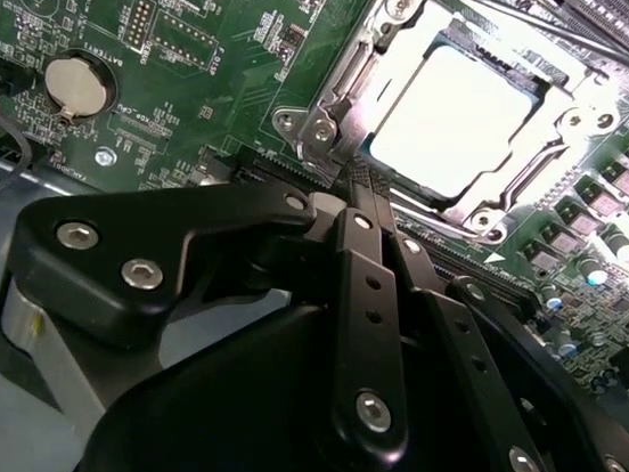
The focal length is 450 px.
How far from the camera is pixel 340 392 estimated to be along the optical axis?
63 millimetres

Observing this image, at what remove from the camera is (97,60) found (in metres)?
0.15

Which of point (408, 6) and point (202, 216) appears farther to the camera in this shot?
point (408, 6)

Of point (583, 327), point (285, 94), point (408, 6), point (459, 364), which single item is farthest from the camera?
point (583, 327)

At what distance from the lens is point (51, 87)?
0.15m

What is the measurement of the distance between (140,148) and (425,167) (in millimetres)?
104

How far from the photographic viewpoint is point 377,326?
8.0cm

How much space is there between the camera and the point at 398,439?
0.06m

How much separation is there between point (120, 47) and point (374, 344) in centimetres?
12.9

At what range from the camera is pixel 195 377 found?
0.07 metres

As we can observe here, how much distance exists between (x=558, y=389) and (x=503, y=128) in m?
0.09

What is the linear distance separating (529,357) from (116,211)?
9.1 centimetres

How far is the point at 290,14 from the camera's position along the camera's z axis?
13.7cm

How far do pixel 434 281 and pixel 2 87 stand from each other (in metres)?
0.14

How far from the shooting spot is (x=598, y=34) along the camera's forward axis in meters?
0.13

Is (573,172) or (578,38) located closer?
(578,38)

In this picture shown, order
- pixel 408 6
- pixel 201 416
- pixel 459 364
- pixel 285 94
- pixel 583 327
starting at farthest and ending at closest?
pixel 583 327
pixel 285 94
pixel 408 6
pixel 459 364
pixel 201 416

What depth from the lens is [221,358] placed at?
7.0 centimetres

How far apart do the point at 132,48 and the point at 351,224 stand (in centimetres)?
9.5

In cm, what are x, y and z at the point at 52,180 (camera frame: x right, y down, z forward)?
(-9.9, -2.1, 17.2)

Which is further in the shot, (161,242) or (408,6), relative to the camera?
(408,6)

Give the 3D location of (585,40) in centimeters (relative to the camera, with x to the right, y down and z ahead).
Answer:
(8.3, -6.0, 13.4)

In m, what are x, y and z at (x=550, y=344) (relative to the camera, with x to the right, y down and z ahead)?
(0.111, 0.051, 0.209)
